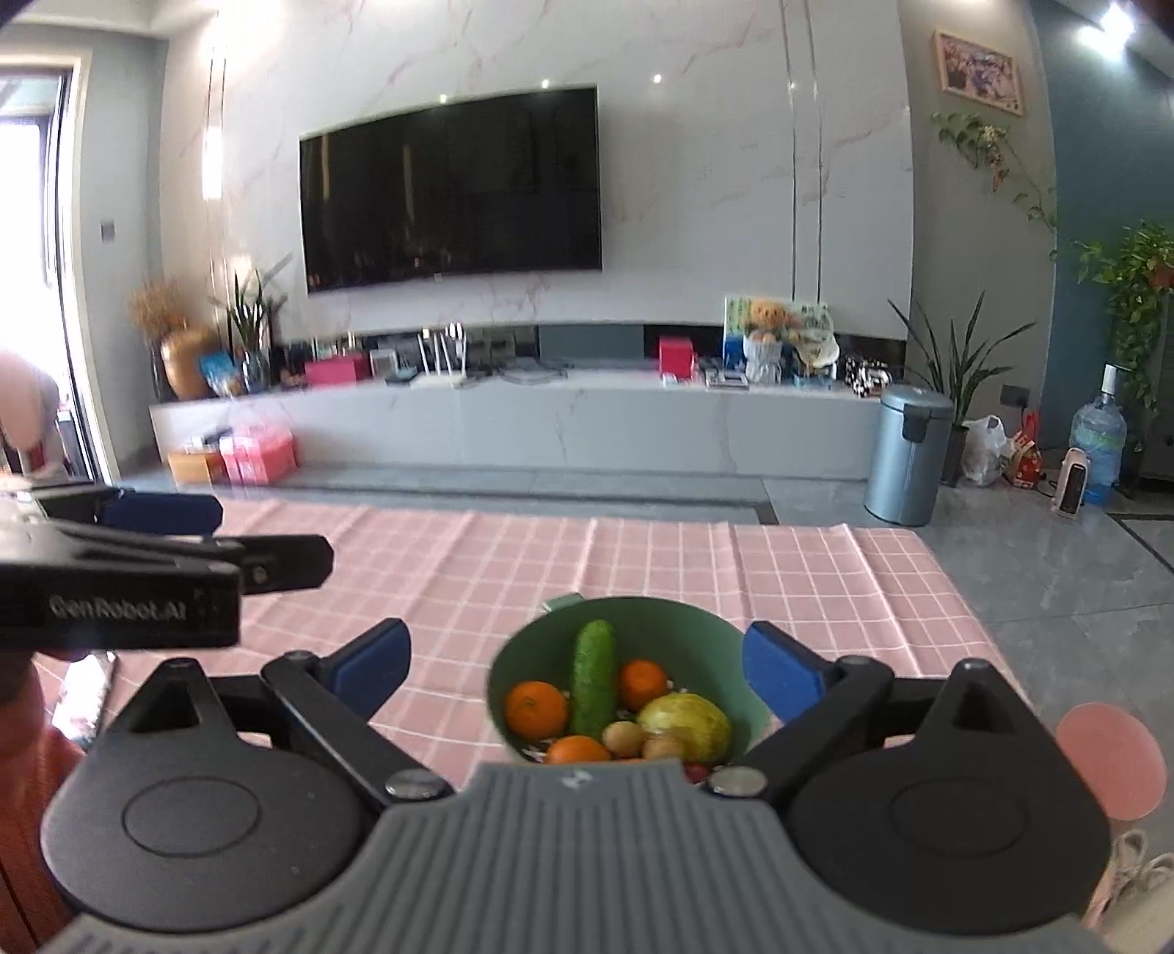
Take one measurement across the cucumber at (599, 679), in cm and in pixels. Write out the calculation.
True span ≈ 3.4 cm
Opposite edges: (571, 679), (617, 680)
Apparent span = √((617 − 571)² + (680 − 679)²) = 46 px
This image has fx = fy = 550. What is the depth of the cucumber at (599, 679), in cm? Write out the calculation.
Distance = focal length × true span / apparent span = 550 × 3.4 / 46 = 40.7 cm
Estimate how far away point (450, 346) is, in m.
2.017
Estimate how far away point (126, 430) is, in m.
2.095
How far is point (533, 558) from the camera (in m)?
0.649
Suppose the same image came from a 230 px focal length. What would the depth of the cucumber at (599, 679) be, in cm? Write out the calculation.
Distance = focal length × true span / apparent span = 230 × 3.4 / 46 = 17.0 cm
